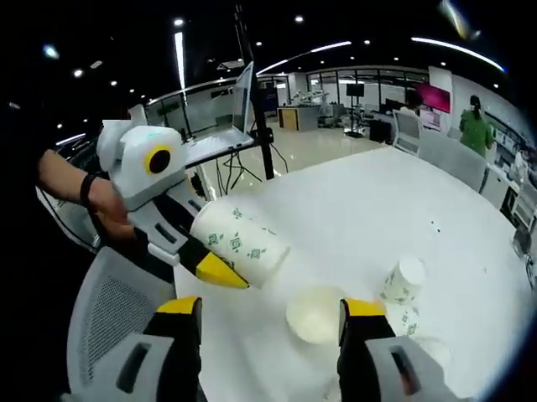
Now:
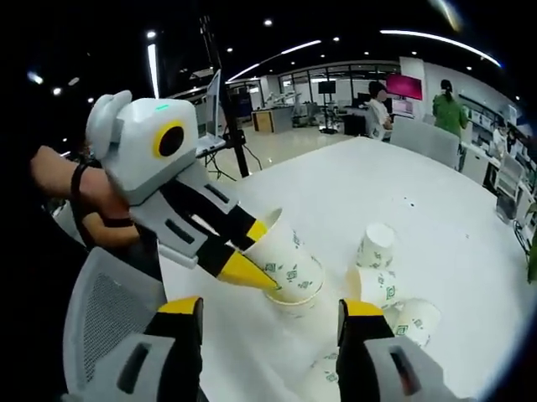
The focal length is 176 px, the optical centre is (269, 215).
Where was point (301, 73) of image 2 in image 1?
[329, 73]
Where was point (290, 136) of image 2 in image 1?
[315, 135]
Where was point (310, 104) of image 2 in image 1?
[337, 105]
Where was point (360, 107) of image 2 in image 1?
[387, 113]
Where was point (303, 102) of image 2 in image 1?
[330, 102]
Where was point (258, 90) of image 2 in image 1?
[285, 86]
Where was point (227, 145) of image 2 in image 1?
[254, 143]
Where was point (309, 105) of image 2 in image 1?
[335, 106]
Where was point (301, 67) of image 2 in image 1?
[330, 67]
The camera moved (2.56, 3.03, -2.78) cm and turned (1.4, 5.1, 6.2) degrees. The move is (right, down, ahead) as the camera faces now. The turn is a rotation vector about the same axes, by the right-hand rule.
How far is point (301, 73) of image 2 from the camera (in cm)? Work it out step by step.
Match in image 1: (329, 73)
Lens distortion: too large to triangulate
Estimated depth: about 457.3 cm
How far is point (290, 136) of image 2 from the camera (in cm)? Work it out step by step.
Match in image 1: (315, 135)
Lens distortion: too large to triangulate
Estimated depth: about 411.8 cm
